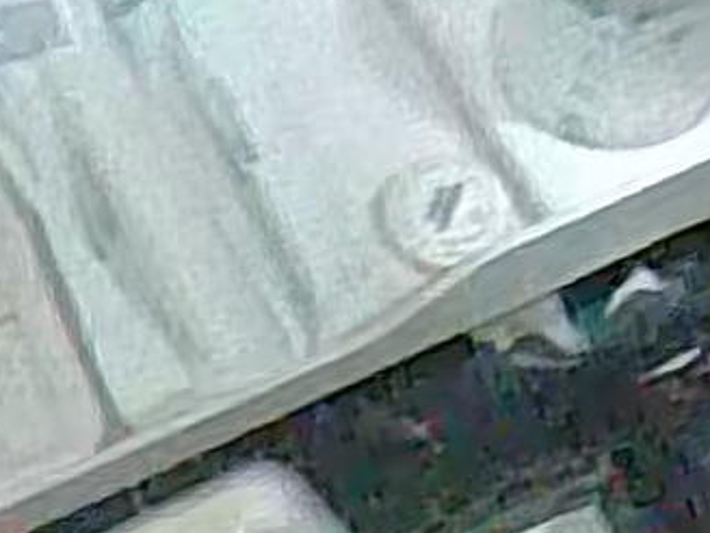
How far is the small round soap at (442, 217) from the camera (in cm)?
52.5
